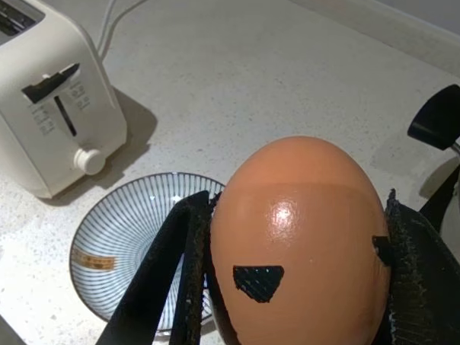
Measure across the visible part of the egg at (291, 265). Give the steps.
True size: about 3.5 cm
Endpoints: (212, 265), (385, 265)
Size in pixels = 385 - 212 = 173 px
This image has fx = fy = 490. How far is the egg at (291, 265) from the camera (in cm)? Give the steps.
Depth = focal length * true size / size in pixels = 490 * 3.5 / 173 = 9.9 cm
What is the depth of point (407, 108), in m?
0.61
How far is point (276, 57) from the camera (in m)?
0.67
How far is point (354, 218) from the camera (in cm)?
9.6
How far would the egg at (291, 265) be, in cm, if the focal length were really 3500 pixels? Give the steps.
Depth = focal length * true size / size in pixels = 3500 * 3.5 / 173 = 70.8 cm
